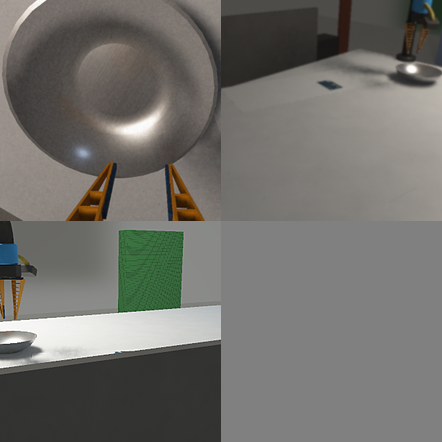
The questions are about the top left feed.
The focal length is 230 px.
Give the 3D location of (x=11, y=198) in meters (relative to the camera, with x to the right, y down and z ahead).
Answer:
(-0.125, 0.113, 0.325)

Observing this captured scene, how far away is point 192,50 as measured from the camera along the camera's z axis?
0.174 metres

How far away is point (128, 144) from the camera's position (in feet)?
0.784

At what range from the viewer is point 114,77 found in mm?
220

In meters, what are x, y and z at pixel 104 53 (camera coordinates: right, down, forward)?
(-0.005, -0.052, 0.210)

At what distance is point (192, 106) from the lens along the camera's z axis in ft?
0.656

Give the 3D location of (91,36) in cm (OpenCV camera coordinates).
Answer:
(-1.6, -6.5, 20.4)

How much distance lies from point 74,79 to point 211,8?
14.0cm

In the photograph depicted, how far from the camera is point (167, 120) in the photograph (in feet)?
0.728

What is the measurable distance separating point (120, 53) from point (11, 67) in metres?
0.089

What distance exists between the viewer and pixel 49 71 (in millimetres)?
218

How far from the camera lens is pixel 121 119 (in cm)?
24.0

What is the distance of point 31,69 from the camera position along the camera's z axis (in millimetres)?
208

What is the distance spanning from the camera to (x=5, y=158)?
0.293 m
